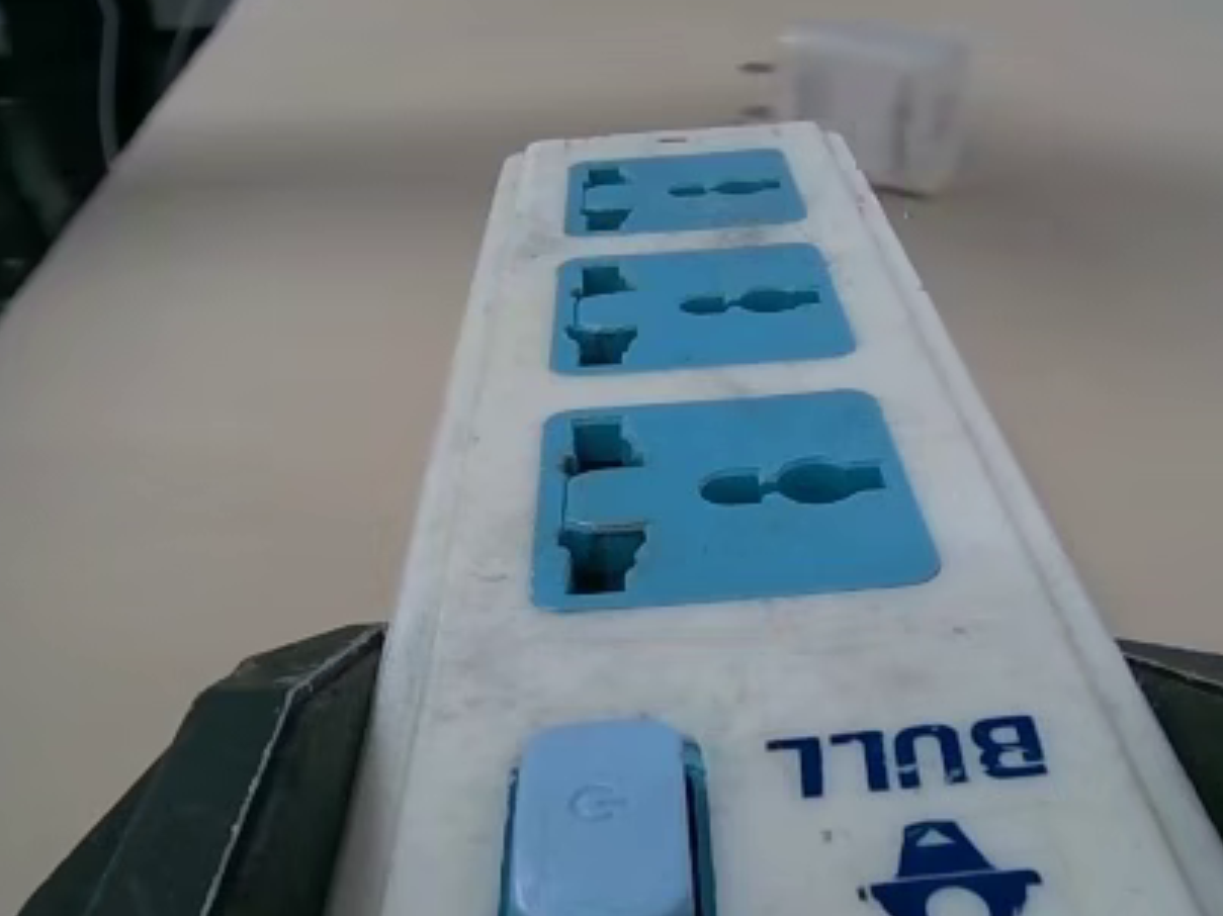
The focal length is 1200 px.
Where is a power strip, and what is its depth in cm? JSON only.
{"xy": [738, 483], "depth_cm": 10.8}
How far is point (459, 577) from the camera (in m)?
0.097
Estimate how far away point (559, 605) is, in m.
0.092
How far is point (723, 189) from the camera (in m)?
0.167
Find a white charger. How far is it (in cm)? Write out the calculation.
Location: (878, 92)
Opposite edges: (779, 90), (961, 121)
Size in pixels = √((961 − 779)² + (121 − 90)²) = 185 px
Real size ≈ 5.0 cm
Depth = focal length × real size ÷ size in pixels = 1200 × 5.0 ÷ 185 = 32.4 cm
